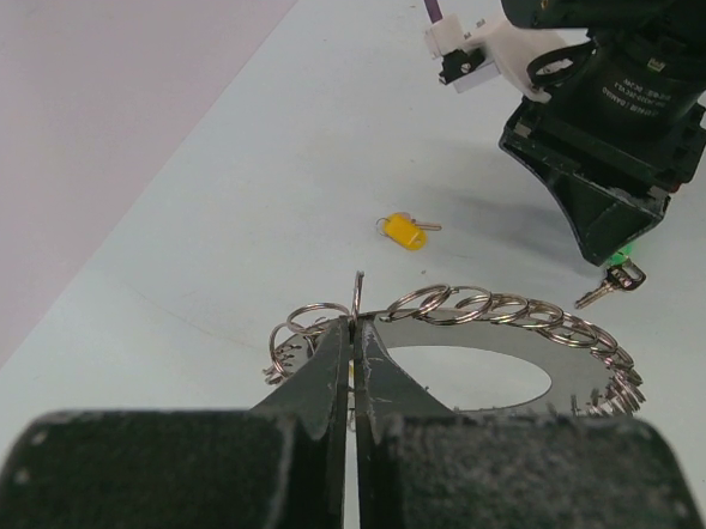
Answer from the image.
Question: distance from camera to pixel (134, 216)?
A) 1.79 metres
B) 1.07 metres
C) 0.64 metres
Answer: C

Question: Compare the depth of pixel (704, 447) and pixel (172, 233). Which is farther?
A) pixel (704, 447)
B) pixel (172, 233)
Answer: B

Question: Tell me the distance between the camera and pixel (559, 55).
A) 0.15 metres
B) 0.77 metres
C) 0.45 metres
D) 0.26 metres
Answer: D

Question: Which is closest to the camera between pixel (694, 218) and pixel (424, 230)?
A) pixel (694, 218)
B) pixel (424, 230)
Answer: A

Question: How far is pixel (694, 218) from pixel (424, 230)?
A) 0.53 metres
B) 0.33 metres
C) 0.13 metres
D) 0.21 metres
Answer: D

Question: What depth would a depth sensor at the camera report for pixel (222, 159)?
A) 3.25 metres
B) 0.63 metres
C) 1.08 metres
D) 1.88 metres
Answer: B

